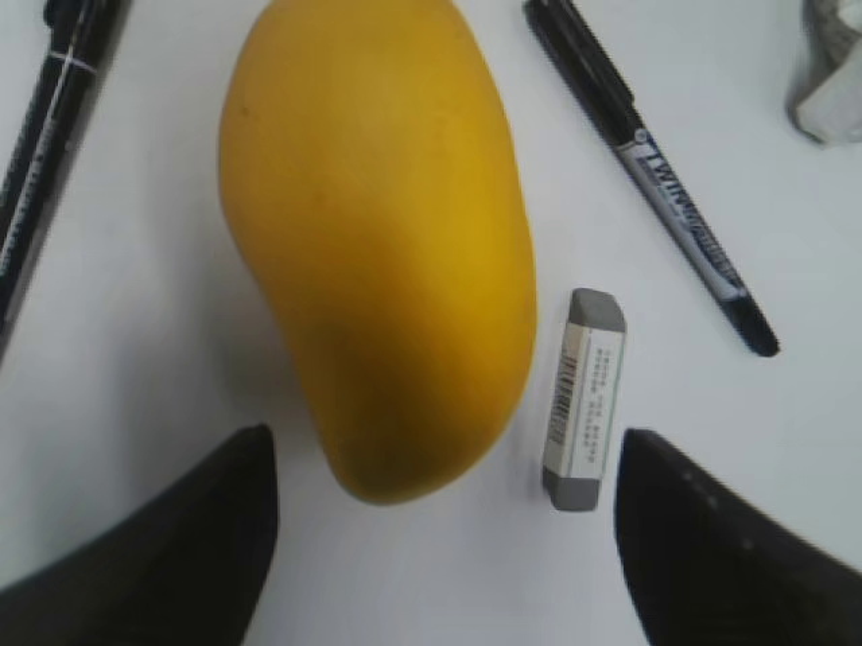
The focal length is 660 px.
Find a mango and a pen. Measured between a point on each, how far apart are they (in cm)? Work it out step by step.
Mango: at (372, 201), depth ≈ 11.4 cm
Pen: at (573, 47), depth ≈ 17.9 cm
Difference in the image plane ≈ 7.0 cm
Depth difference = 17.9 - 11.4 = 6.5 cm
Total distance = √(difference in the image plane² + depth difference²) = √(7.0² + 6.5²) = 9.6 cm
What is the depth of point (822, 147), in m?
0.219
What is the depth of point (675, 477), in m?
0.098
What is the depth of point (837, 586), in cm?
7.2
